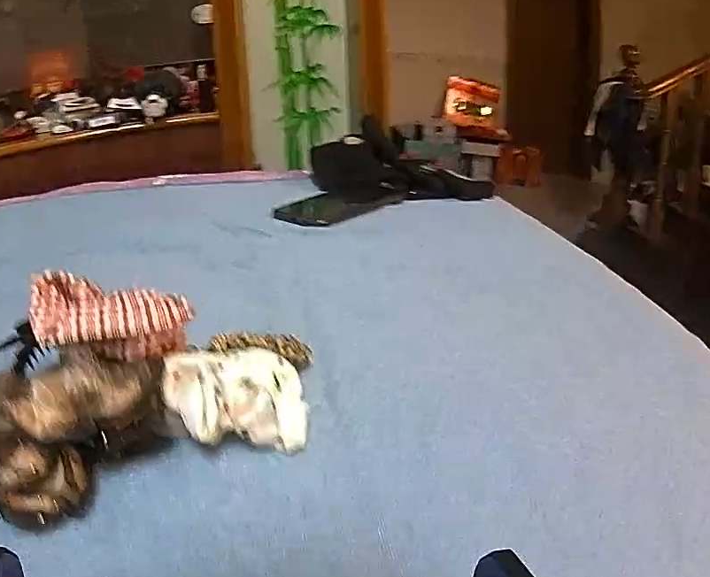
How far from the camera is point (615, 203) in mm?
2923

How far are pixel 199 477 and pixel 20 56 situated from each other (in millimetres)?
1081

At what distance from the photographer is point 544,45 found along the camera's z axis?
165.58 inches

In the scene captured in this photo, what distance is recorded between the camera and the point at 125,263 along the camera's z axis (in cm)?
48.7

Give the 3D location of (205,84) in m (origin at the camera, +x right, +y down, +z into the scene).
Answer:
(-0.251, -0.380, 0.918)

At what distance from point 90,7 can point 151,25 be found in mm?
136

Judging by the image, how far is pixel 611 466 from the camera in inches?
10.13

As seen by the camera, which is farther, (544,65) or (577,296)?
(544,65)

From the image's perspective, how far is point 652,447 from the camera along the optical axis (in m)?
0.273

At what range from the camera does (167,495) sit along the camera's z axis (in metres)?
0.223

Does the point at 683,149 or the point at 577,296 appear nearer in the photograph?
the point at 577,296

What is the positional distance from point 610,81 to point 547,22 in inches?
78.67

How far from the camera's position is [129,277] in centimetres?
45.5

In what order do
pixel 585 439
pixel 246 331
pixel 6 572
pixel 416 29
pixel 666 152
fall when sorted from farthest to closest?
pixel 416 29 > pixel 666 152 > pixel 246 331 > pixel 585 439 > pixel 6 572

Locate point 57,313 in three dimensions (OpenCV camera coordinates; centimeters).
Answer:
(-12.5, 0.7, 20.6)

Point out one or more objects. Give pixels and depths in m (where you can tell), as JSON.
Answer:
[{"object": "staircase", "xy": [701, 76]}, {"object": "grey-brown scrunchie", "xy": [46, 403], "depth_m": 0.178}]

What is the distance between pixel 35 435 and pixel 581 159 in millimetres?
5083

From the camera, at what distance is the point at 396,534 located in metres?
0.212
